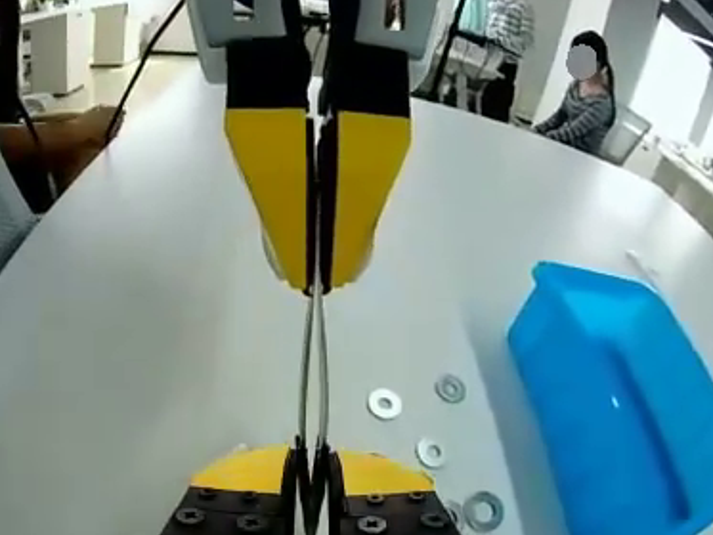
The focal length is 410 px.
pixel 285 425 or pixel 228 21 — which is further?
pixel 285 425

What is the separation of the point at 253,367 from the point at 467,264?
18.1 centimetres

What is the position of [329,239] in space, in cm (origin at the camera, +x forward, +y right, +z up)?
(10.3, -0.7, 0.7)

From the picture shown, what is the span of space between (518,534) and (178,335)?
0.182 metres

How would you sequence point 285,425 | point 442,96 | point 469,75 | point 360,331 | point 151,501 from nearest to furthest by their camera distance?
point 151,501 → point 285,425 → point 360,331 → point 469,75 → point 442,96

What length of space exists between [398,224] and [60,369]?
25.0cm

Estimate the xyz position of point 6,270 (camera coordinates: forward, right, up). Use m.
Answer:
(0.169, -0.201, -0.002)

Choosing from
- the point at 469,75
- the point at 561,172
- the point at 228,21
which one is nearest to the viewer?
the point at 228,21

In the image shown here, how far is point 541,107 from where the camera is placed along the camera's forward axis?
3.846 meters

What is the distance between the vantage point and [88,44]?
2.506m

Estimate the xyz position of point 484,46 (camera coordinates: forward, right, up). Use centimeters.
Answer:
(167.5, 64.1, 105.5)

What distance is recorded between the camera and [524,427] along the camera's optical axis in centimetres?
18.6

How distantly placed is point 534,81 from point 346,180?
4.702m

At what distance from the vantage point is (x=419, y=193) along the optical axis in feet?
1.209

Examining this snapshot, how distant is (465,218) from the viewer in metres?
0.353

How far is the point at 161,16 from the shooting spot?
332.6cm

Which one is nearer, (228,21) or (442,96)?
(228,21)

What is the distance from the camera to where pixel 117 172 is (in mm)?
277

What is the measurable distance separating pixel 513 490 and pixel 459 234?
0.214 meters

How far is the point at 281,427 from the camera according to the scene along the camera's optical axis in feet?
0.513

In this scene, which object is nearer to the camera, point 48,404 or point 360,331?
point 48,404

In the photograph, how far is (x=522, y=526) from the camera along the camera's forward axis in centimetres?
14.0

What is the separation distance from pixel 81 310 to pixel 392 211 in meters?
0.241
